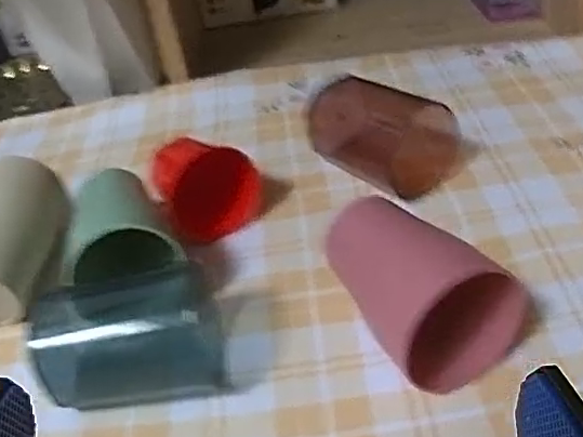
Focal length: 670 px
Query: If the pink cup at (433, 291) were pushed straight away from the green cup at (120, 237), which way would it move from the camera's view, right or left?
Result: right
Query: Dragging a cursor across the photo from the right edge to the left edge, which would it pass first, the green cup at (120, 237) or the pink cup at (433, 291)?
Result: the pink cup
